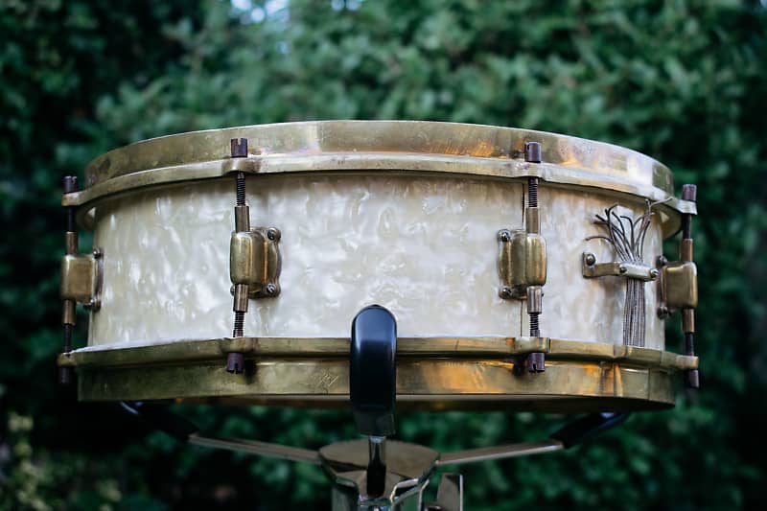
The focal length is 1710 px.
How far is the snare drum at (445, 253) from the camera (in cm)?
83.5
